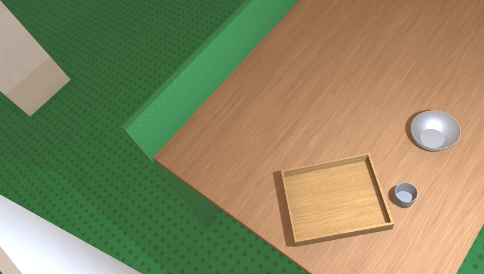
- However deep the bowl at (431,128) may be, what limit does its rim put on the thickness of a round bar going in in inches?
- 4.6 inches
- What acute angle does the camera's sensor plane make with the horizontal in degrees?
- 34°
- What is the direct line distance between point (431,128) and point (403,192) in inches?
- 8.4 inches
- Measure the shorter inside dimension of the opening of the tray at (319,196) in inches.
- 7.5 inches
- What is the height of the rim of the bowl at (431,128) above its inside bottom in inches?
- 1.9 inches
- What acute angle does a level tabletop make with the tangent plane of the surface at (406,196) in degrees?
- 0°
